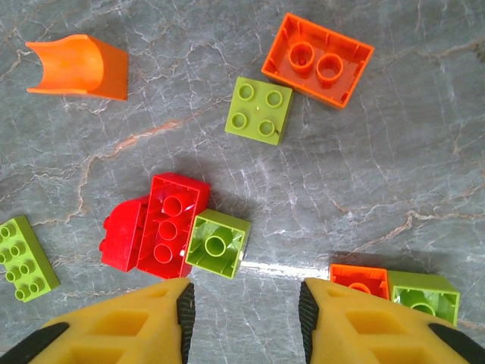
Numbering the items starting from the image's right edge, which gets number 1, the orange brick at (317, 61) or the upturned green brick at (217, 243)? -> the orange brick
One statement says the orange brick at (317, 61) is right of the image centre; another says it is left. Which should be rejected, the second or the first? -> the second
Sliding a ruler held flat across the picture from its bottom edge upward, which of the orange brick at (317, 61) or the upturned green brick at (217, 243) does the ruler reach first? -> the upturned green brick
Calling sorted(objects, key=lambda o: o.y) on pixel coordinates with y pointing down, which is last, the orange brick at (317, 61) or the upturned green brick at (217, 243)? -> the upturned green brick
